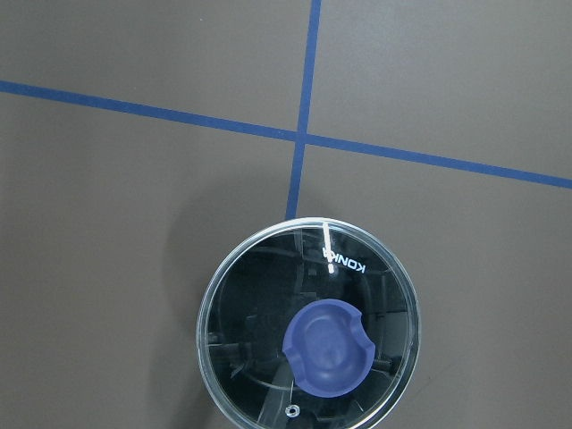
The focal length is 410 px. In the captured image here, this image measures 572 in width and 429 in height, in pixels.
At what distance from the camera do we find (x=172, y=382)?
38.1 cm

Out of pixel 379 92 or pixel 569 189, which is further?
pixel 569 189

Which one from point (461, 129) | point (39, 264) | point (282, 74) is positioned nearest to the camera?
point (39, 264)

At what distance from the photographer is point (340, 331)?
274 mm

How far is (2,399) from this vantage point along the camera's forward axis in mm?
359

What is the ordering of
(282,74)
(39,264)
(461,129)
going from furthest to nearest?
(461,129), (282,74), (39,264)

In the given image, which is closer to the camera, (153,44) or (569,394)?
(153,44)

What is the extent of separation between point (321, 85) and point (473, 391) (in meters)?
0.350

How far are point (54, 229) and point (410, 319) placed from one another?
1.039 ft

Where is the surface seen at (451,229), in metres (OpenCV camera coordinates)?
(0.172, 0.014, 0.431)

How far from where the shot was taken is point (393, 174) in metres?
0.423

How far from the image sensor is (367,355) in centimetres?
27.2

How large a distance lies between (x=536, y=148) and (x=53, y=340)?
0.519 metres

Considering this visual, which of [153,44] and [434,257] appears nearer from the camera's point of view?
[153,44]

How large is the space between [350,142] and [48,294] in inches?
12.39

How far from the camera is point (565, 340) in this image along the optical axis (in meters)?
0.447

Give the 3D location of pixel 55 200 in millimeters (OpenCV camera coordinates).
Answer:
(-206, -14, 372)

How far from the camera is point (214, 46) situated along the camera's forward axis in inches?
15.67

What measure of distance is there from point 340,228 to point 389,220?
0.119 meters

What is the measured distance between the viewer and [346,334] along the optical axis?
274mm

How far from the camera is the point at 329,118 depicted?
414 millimetres

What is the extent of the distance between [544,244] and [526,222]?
0.103 ft

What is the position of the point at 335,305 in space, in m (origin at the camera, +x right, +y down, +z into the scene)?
(0.032, 0.058, 0.269)
